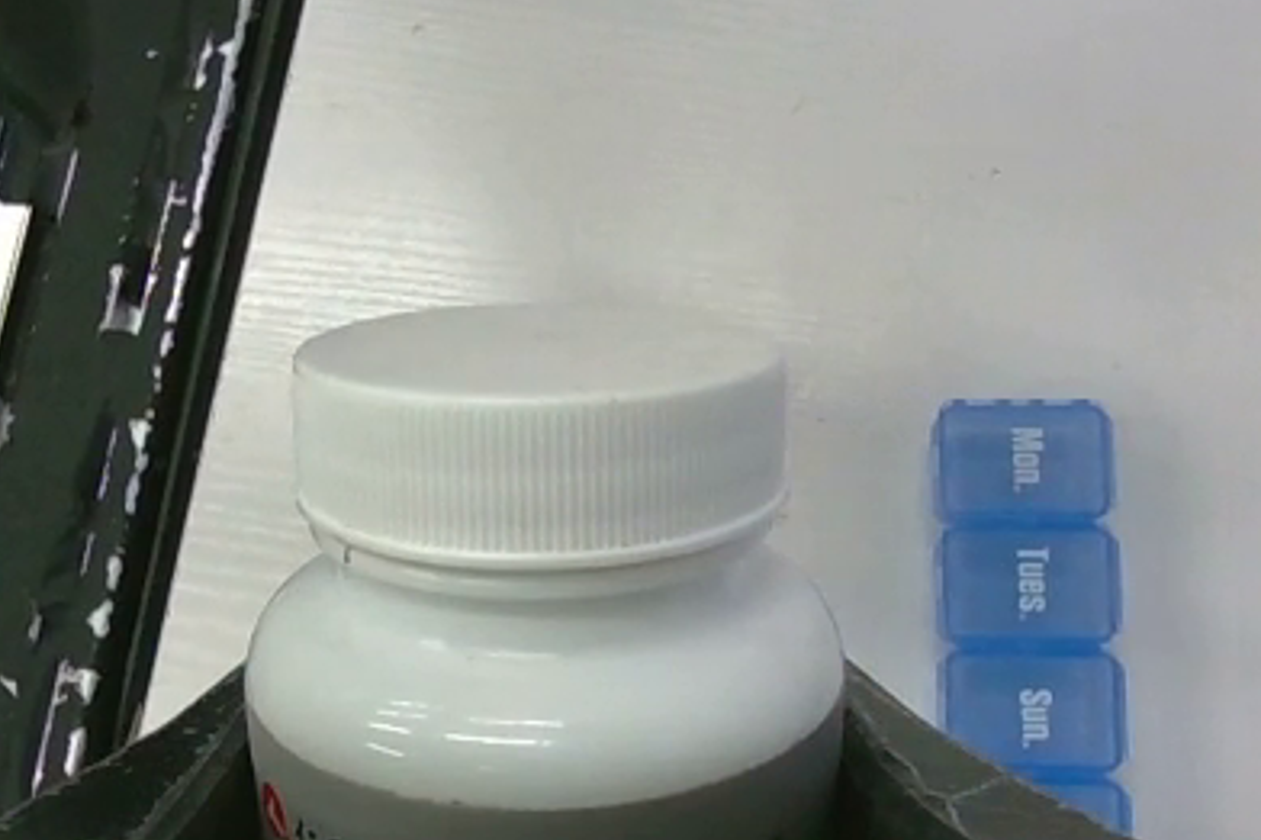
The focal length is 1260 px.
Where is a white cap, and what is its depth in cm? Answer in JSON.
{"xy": [509, 436], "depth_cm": 8.1}
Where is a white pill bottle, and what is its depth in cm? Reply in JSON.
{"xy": [545, 687], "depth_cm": 8.4}
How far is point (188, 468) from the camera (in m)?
0.327
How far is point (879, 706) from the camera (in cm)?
11.4
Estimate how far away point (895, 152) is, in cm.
32.5
